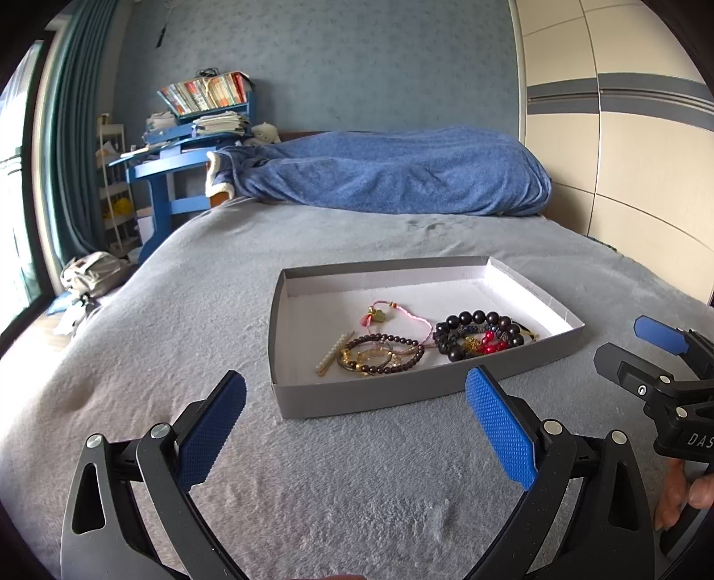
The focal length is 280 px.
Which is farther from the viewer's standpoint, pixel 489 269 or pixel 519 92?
pixel 519 92

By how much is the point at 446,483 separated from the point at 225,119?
138.3 centimetres

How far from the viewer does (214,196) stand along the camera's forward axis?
34.65 inches

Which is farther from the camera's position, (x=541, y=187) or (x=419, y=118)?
(x=419, y=118)

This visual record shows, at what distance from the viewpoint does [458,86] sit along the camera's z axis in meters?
1.41

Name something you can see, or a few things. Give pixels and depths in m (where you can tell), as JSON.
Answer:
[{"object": "pale hair clip", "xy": [332, 355], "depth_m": 0.229}, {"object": "small-bead bracelet", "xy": [383, 355]}, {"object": "pink cord bracelet", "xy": [401, 312]}, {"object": "big-bead bracelet", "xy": [477, 333]}, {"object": "shallow grey tray", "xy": [379, 397], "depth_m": 0.173}, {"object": "bedspread", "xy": [357, 513], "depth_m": 0.112}]

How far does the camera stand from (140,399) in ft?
0.53

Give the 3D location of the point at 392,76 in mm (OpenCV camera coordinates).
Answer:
(234, -1434, 1369)

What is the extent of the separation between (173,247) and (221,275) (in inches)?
7.86

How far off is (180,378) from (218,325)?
8.3cm

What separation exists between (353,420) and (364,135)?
123.0cm

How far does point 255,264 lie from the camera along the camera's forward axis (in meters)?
0.43

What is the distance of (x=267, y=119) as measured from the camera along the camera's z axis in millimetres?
1431

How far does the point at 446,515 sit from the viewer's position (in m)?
0.11

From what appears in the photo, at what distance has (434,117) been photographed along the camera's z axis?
5.011ft

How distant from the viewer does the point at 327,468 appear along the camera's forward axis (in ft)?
0.46

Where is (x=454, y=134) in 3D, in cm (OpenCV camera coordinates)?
(46.2, -76.3, 108.9)
